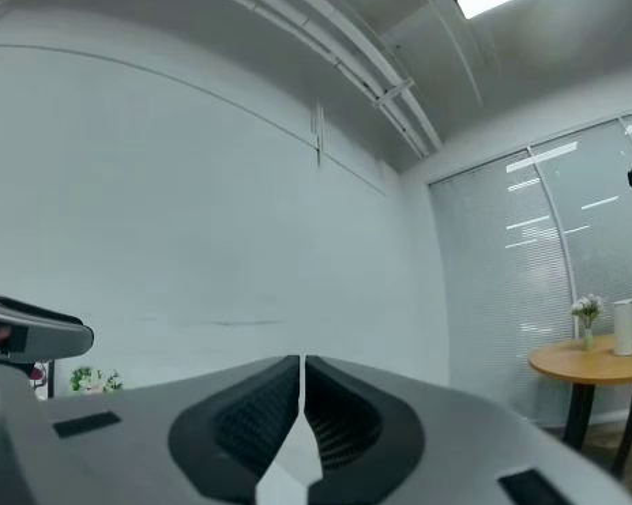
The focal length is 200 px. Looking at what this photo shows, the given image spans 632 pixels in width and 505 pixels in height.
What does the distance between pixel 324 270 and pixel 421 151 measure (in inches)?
78.72

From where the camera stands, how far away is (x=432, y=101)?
2.19m

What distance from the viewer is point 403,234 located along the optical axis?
2.05 m

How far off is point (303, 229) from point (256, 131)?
60.8 centimetres

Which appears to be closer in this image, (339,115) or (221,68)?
(221,68)

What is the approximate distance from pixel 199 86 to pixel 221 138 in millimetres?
359

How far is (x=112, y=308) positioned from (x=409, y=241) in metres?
2.34

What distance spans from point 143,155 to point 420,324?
2420mm

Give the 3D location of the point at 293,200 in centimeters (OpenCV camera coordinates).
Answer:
(-11.9, -27.9, 108.5)

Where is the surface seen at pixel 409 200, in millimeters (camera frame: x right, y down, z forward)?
(1088, -599, 2269)

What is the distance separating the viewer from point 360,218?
1514 mm

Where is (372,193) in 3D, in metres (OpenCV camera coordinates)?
(0.501, -0.514, 1.758)

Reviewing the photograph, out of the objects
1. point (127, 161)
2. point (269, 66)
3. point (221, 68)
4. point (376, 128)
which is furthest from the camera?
point (376, 128)

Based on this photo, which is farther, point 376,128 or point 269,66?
point 376,128

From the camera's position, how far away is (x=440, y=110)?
2.10m

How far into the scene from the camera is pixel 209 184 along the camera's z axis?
776mm

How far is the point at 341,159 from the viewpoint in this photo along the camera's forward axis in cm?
152.7

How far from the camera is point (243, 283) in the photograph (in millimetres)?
795

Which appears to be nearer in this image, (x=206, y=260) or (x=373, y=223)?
(x=206, y=260)

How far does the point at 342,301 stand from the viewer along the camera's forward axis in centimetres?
118.2

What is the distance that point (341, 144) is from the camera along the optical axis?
5.397ft

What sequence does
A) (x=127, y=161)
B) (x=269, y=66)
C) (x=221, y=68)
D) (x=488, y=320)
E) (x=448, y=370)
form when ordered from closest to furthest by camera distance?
(x=127, y=161)
(x=221, y=68)
(x=269, y=66)
(x=488, y=320)
(x=448, y=370)

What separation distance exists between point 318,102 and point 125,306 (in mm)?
1910
